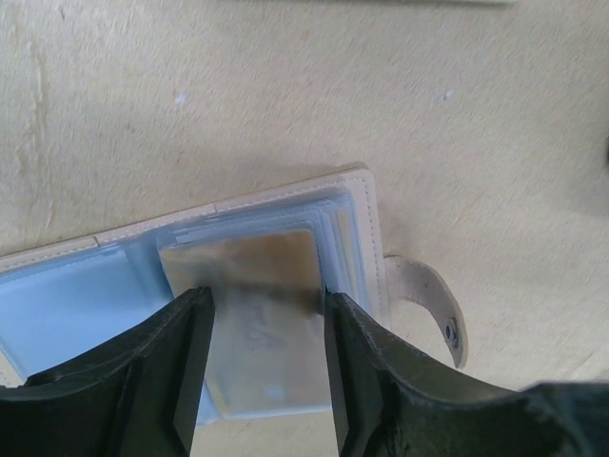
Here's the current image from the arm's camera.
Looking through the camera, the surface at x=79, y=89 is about 12.3 centimetres away.
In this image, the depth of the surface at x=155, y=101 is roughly 12.9 centimetres.
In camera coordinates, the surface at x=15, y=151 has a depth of 12.7 centimetres.
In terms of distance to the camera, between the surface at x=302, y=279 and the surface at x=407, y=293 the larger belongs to the surface at x=407, y=293.
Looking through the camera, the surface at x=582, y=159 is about 17.0 centimetres away.
